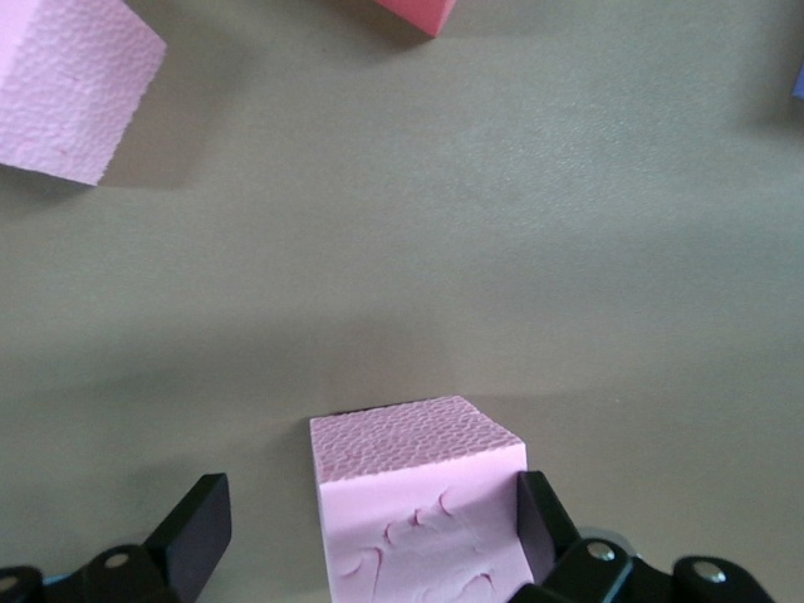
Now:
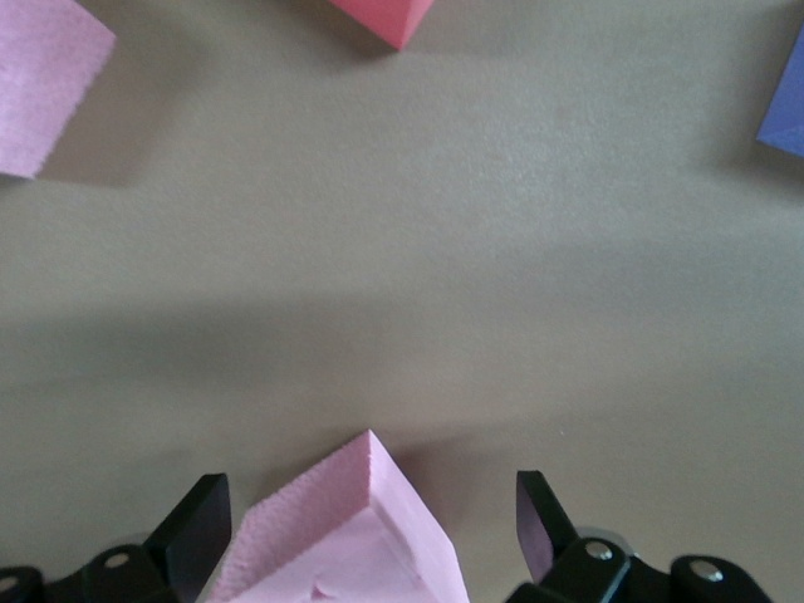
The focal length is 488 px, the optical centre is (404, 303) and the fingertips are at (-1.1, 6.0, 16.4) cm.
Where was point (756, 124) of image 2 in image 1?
[792, 80]
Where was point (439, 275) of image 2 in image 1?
[487, 252]
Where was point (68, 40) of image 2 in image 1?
[128, 51]
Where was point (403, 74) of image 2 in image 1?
[440, 60]
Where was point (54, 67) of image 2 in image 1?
[116, 76]
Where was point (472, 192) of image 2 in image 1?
[514, 169]
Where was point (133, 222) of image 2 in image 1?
[191, 221]
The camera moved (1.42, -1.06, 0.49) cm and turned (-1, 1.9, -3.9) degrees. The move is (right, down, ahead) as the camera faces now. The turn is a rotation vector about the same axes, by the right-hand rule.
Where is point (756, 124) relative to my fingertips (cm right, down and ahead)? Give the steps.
Match in image 1: (792, 80)
Lens distortion: small
Without the rotation = (792, 80) rotated by (1, -1.9, 3.9) degrees = (783, 102)
Parallax in x = 783 − 756 = 27 px
Pixels from centre = 783 − 404 = 379 px
Depth = (focal length × move right − pixels from centre × move ahead) ÷ parallax = (488 × 1.42 − 379 × 0.49) ÷ 27 = (692.96 − 185.71) ÷ 27 = 507.25 ÷ 27 = 18.8 cm
Right of the camera ≈ 13.7 cm
Down from the camera ≈ -7.0 cm
Offset = (right, down, depth) − fingertips = (13.7, -7.0, 18.8) − (-1.1, 6.0, 16.4) = (14.8, -13.0, 2.4) cm
Between the fingers? no
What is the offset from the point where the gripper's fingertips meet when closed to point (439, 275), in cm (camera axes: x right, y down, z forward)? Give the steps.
Match in image 1: (487, 252)
Lens distortion: small
Without the rotation = (487, 252) rotated by (1, -1.9, 3.9) degrees = (474, 249)
Parallax in x = 474 − 439 = 35 px
Pixels from centre = 474 − 404 = 70 px
Depth = (focal length × move right − pixels from centre × move ahead) ÷ parallax = (488 × 1.42 − 70 × 0.49) ÷ 35 = (692.96 − 34.3) ÷ 35 = 658.66 ÷ 35 = 18.8 cm
Right of the camera = (x − centre x) × depth ÷ focal length = (439 − 404) × 18.8 ÷ 488 = 1.3 cm
Down from the camera = (y − centre y) × depth ÷ focal length = (275 − 303) × 18.8 ÷ 488 = -1.1 cm
Offset = (right, down, depth) − fingertips = (1.3, -1.1, 18.8) − (-1.1, 6.0, 16.4) = (2.4, -7.1, 2.4) cm
Between the fingers? no
